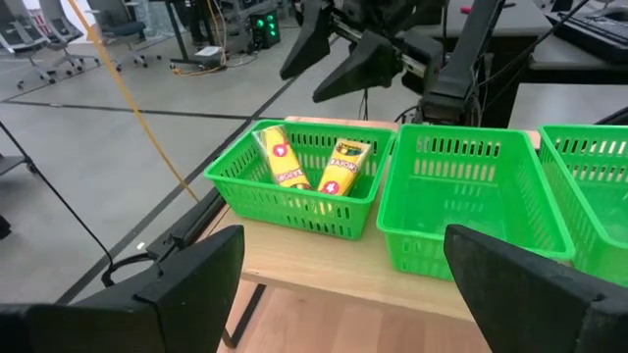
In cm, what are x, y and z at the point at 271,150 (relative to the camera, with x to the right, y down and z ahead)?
(-4.5, -2.9, 31.7)

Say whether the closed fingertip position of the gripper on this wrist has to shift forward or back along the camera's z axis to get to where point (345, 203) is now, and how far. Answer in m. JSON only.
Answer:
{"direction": "forward", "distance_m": 0.129}

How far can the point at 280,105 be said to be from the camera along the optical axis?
2.96m

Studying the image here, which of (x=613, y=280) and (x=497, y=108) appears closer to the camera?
(x=613, y=280)

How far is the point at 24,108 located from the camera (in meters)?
3.51

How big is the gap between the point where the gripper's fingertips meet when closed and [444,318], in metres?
0.15

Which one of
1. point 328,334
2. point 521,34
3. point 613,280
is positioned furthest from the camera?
point 521,34

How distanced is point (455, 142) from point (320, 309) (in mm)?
244

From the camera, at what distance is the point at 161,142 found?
2598mm

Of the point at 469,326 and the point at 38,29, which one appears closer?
the point at 469,326

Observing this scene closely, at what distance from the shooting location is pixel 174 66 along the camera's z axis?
14.047ft

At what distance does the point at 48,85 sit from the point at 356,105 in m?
4.15

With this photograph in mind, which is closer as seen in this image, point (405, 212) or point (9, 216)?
point (405, 212)

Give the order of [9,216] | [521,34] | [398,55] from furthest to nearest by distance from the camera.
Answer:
[9,216] → [521,34] → [398,55]

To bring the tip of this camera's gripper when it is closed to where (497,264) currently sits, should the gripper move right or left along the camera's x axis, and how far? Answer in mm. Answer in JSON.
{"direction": "right", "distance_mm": 36}

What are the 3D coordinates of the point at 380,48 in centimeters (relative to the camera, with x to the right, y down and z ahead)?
(5.5, -11.4, 27.5)

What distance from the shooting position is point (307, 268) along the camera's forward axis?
256 millimetres

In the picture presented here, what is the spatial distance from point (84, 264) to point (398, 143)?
1875 millimetres

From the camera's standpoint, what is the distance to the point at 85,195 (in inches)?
82.12

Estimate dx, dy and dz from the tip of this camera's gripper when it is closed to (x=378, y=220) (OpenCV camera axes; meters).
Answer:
(0.032, 0.009, 0.110)

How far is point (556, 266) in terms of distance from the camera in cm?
7.4

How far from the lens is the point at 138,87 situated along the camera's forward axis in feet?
12.35

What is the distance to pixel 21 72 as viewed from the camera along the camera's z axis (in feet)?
13.57

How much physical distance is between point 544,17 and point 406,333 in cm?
90.0

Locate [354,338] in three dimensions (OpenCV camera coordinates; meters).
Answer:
(0.042, 0.176, 0.350)

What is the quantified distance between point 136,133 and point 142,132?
0.05 m

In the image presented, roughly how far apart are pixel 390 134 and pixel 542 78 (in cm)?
73.1
